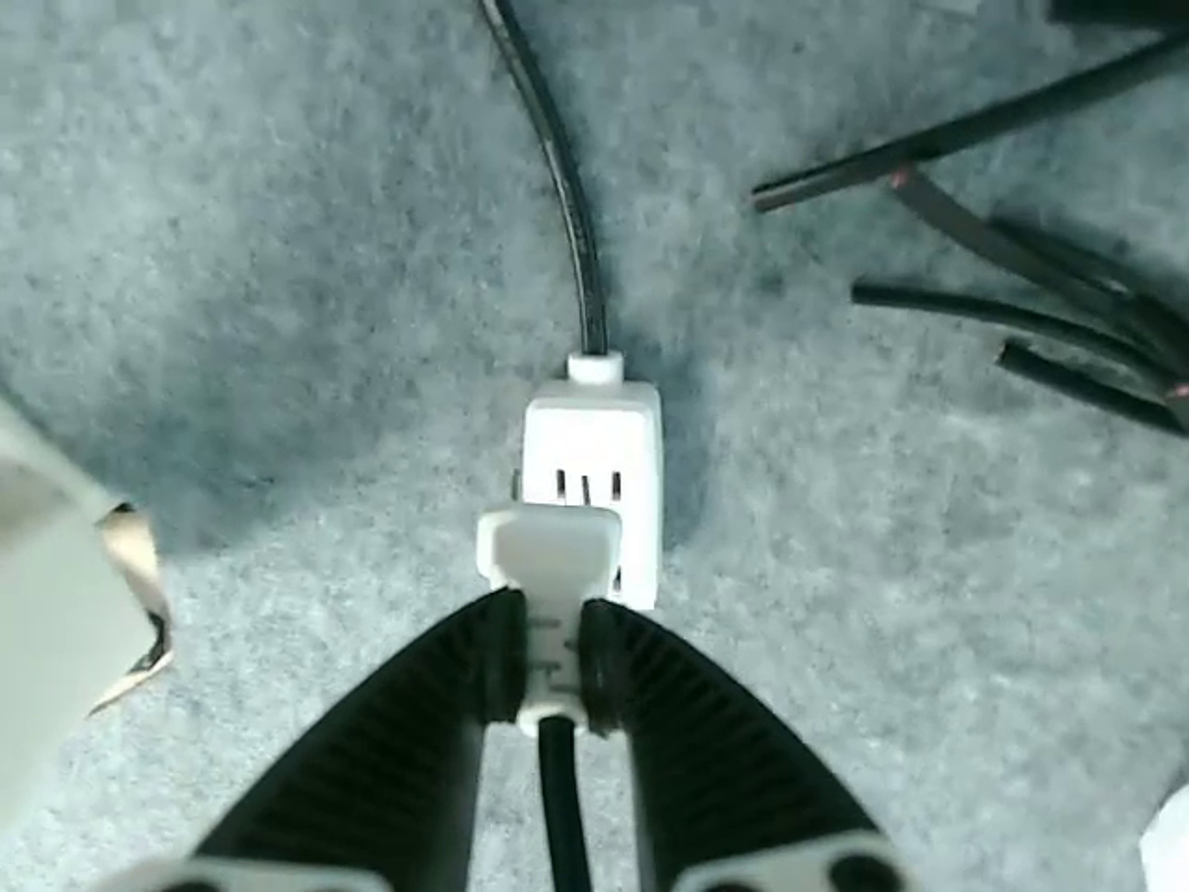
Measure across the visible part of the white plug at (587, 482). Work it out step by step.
True span ≈ 3.0 cm
Endpoints: (521, 482), (662, 482)
Span in the image = 662 - 521 = 141 px
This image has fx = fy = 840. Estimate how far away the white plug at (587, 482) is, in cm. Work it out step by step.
Distance from the camera = focal length × true span / span in the image = 840 × 3.0 / 141 = 17.9 cm
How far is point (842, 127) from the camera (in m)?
0.16
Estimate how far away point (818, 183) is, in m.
0.16
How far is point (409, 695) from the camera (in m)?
0.10
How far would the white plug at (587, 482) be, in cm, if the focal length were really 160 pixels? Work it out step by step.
Distance from the camera = focal length × true span / span in the image = 160 × 3.0 / 141 = 3.4 cm
